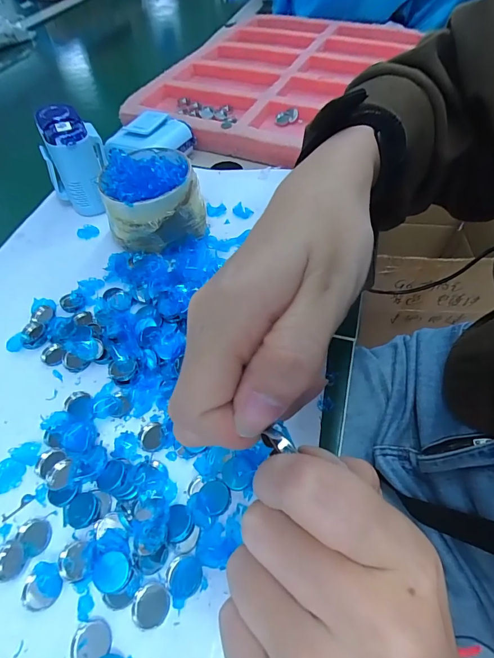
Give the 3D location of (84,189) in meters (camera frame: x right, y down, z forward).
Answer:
(-0.157, -0.134, 0.351)

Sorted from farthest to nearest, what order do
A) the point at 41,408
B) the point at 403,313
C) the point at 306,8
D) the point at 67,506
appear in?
the point at 403,313
the point at 306,8
the point at 41,408
the point at 67,506

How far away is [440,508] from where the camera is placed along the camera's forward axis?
0.319 metres

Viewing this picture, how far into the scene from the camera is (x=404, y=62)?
231 mm

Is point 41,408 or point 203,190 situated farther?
point 203,190

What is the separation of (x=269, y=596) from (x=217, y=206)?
0.344 m

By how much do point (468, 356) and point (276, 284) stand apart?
0.315 metres

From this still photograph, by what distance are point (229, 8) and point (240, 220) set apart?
100.7 cm

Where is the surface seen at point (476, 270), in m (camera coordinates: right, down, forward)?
(0.479, -0.121, 0.761)

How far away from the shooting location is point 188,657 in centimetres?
16.7

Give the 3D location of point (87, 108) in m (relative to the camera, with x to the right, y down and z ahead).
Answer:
(-0.549, -0.760, 1.256)

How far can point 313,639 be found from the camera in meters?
0.088

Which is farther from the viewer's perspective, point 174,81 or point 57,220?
point 174,81

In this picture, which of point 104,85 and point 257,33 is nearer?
point 257,33

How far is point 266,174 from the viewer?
1.325 feet

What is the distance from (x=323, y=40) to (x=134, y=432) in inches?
26.26

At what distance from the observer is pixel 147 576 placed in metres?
0.187

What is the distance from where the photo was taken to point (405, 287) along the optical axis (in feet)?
2.600

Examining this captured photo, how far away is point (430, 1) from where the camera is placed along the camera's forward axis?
0.683 m

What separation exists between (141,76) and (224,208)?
124.2 cm

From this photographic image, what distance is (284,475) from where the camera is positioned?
9.4 cm

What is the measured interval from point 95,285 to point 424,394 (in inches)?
13.36

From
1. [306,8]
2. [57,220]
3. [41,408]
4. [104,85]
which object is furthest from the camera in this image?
[104,85]
